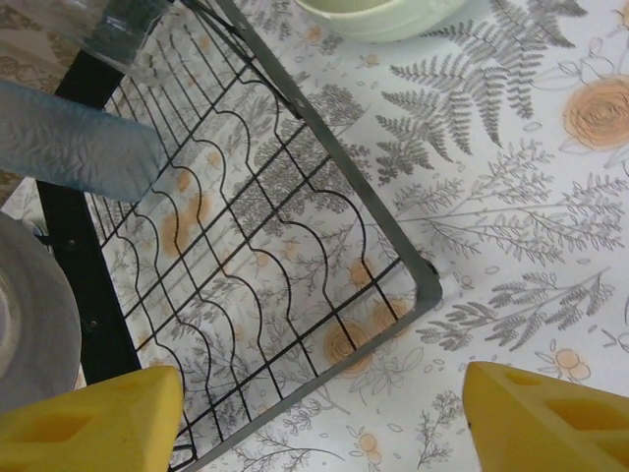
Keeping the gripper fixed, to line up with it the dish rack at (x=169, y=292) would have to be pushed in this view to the right.
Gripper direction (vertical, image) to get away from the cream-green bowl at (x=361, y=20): down.
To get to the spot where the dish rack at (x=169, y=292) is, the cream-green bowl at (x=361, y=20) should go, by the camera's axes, 17.7cm to the left, 18.6cm down and 16.4cm forward.
